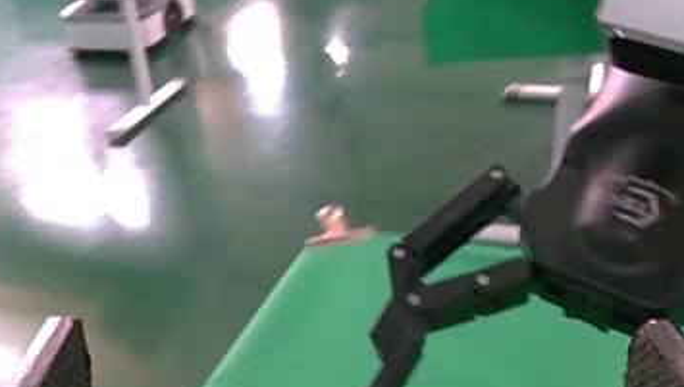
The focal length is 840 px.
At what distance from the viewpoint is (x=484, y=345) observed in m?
0.770

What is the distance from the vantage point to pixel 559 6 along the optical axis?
187.0cm

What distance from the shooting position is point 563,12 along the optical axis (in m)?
1.874

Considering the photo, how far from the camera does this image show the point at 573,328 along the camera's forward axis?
785 millimetres

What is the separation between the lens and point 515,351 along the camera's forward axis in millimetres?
761

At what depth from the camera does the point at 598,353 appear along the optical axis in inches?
29.59

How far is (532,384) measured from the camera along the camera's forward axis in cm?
72.3
